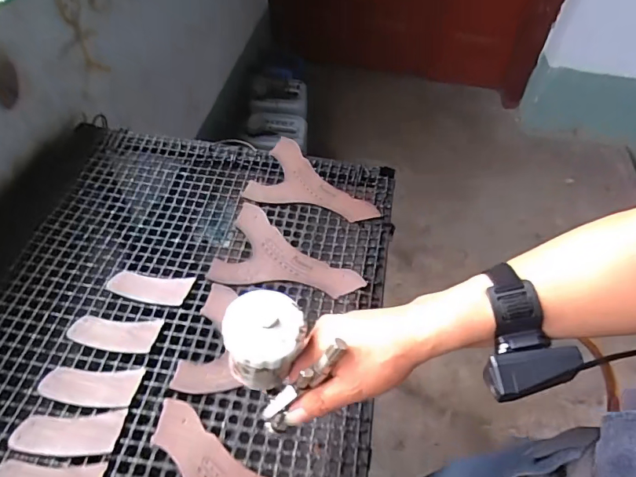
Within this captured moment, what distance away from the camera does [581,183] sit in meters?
1.936

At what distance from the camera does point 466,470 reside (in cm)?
50.7

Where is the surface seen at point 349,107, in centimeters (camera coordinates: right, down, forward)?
(13.3, -54.9, 190.0)

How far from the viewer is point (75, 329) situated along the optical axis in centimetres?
58.7

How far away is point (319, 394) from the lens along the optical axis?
377 mm

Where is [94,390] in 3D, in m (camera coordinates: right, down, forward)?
(-0.267, 0.182, 0.544)

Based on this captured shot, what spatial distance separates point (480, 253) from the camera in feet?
5.450

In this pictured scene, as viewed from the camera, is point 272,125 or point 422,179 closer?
point 272,125

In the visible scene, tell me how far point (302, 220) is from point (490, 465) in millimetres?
424

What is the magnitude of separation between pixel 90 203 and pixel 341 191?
1.328 ft

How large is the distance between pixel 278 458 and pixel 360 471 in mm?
93

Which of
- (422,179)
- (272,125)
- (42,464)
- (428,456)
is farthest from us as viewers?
(422,179)

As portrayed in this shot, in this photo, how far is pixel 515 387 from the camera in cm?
34.4

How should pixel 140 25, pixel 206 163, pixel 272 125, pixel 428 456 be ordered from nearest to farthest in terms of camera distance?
pixel 206 163 < pixel 140 25 < pixel 428 456 < pixel 272 125

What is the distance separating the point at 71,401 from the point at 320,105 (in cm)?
153.1

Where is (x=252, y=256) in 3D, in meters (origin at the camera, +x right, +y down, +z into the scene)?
(-0.098, 0.028, 0.682)

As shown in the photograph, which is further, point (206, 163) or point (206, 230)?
point (206, 163)

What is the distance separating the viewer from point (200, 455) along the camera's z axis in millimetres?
499

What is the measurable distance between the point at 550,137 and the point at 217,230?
1.905m

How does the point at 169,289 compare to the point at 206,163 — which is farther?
the point at 206,163

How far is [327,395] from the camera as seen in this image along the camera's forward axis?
37.4 centimetres

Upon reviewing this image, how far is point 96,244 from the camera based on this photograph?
26.93 inches

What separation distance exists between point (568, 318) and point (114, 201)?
2.165ft
